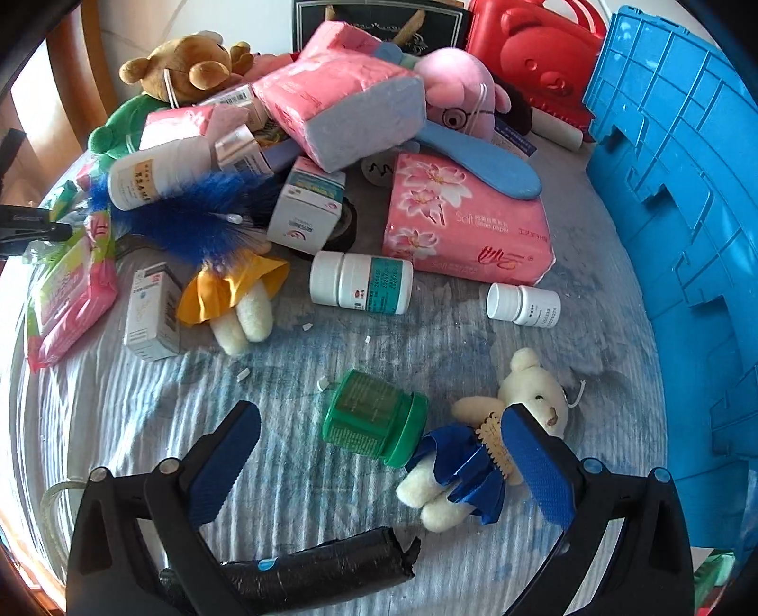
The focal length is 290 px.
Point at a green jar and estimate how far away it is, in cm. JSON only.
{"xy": [374, 419], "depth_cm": 12.5}
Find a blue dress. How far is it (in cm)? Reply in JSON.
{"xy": [479, 450], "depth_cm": 12.4}
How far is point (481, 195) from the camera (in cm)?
17.7
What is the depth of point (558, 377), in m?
0.181
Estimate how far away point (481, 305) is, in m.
0.201
